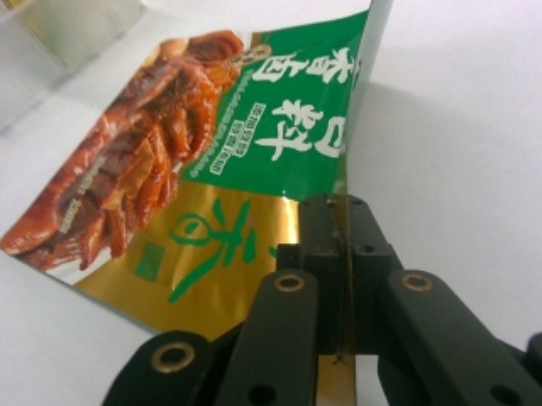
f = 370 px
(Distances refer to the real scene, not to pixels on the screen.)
[request] Please give distance of the spot at x=493, y=213 from the spot at x=363, y=344. Roughly is fine.
[reply] Approx. 100 mm
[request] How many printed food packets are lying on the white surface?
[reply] There is one food packet.
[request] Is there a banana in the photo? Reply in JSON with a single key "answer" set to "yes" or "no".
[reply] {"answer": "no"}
[request] I want to know how far the spot at x=219, y=159 is from the spot at x=475, y=144. Roughly is fine.
[reply] Approx. 117 mm
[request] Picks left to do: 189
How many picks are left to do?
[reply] 189 picks
[request] How far does the camera sit from the spot at x=219, y=159? Roughly is fine.
[reply] Approx. 176 mm
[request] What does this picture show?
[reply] A black gripper is at the edge of a green and gold packet with Chinese writing and a picture of glossy brown food, on a white surface.
